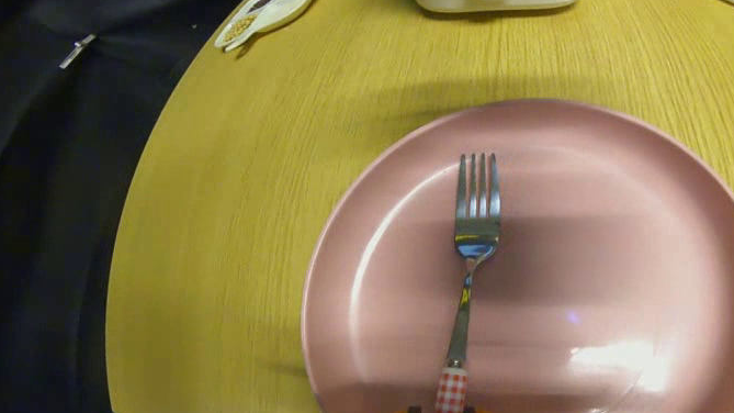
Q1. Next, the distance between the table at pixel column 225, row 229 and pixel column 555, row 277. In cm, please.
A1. 21.3 cm

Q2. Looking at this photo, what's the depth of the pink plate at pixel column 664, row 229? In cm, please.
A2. 11.5 cm

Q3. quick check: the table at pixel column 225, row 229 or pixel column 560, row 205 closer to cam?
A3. Pixel column 560, row 205

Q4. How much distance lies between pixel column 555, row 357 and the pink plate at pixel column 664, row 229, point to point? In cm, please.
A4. 8.1 cm

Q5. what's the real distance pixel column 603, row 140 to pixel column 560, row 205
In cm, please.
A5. 4.3 cm

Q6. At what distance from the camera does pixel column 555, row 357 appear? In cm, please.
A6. 11.7 cm

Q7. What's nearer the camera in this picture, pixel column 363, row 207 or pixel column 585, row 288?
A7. Pixel column 585, row 288

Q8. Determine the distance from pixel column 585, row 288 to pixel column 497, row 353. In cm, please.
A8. 4.9 cm

